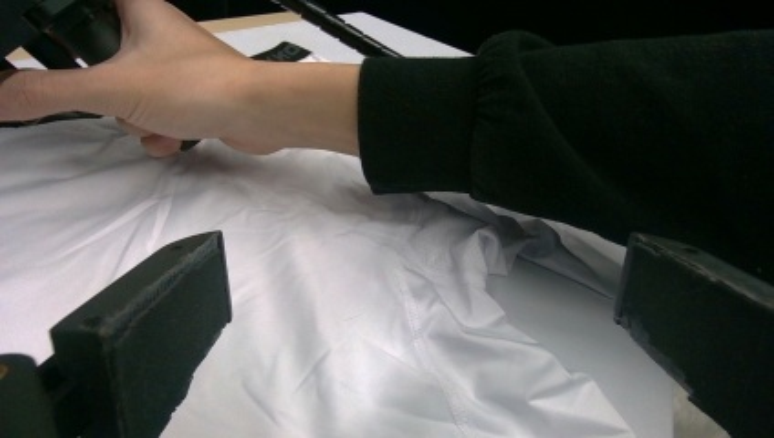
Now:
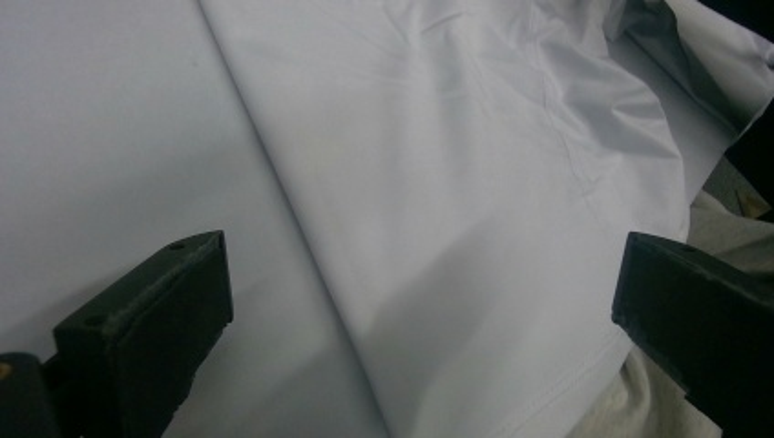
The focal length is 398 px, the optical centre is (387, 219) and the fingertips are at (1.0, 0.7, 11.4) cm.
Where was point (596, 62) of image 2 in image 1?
[491, 345]
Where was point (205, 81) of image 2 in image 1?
out of view
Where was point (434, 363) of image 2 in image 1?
out of view
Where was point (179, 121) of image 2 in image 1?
out of view
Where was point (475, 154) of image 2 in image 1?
out of view
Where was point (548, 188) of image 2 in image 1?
out of view
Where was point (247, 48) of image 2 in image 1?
out of view
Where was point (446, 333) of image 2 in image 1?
out of view
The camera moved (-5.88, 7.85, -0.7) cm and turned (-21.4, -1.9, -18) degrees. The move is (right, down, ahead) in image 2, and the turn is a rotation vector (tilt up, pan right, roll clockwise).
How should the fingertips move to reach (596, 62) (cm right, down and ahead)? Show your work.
Same point in image 1: (491, 345)
Lens distortion: small
With the camera's turn undone = (491, 345) rotated by (21.4, 1.9, 18) degrees = (479, 221)
Shift in y = 221 - 62 = 159 px
Pixels from centre = 221 - 219 = 2 px
Depth = (focal length × move down - pixels from centre × move ahead) / shift = (398 × 7.85 - 2 × (-0.7)) / 159 = (3124.3 - (-1.4)) / 159 = 3125.7 / 159 = 19.7 cm
Right of the camera = (x - centre x) × depth / focal length = (596 - 387) × 19.7 / 398 = 10.3 cm
Down from the camera = (y - centre y) × depth / focal length = (62 - 219) × 19.7 / 398 = -7.8 cm
From the fingertips = (right, down, depth) - fingertips = (10.3, -7.8, 19.7) - (1.0, 0.7, 11.4) = (9.3, -8.5, 8.3) cm
Is that point where the fingertips would close? no
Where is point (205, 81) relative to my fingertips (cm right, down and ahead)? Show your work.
Same point in image 1: out of view, so can't triangulate
Depth by eye ≈ 12.9 cm
Right of the camera = (x - centre x) × depth / focal length = (205 - 387) × 12.9 / 398 = -5.9 cm
Down from the camera = (y - centre y) × depth / focal length = (81 - 219) × 12.9 / 398 = -4.5 cm
From the fingertips = (right, down, depth) - fingertips = (-5.9, -4.5, 12.9) - (1.0, 0.7, 11.4) = (-6.9, -5.2, 1.5) cm
Is that point where the fingertips would close? no
